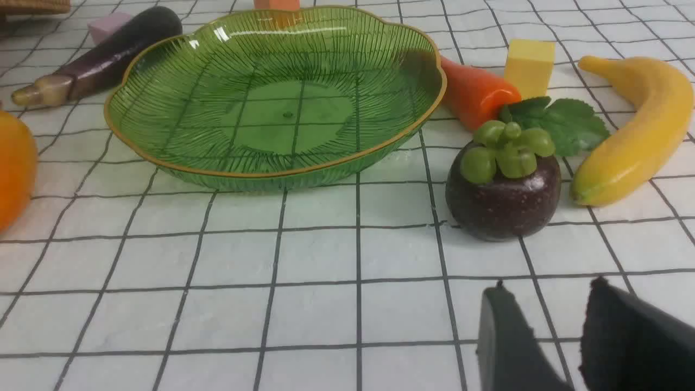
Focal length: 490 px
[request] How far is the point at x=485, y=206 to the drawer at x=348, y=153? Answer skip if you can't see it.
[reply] skip
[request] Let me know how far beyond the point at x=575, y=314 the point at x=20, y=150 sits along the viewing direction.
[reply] That's about 2.8 inches.
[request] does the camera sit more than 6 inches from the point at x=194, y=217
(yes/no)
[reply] yes
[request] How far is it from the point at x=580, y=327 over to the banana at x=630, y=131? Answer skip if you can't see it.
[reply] Around 5.6 inches.
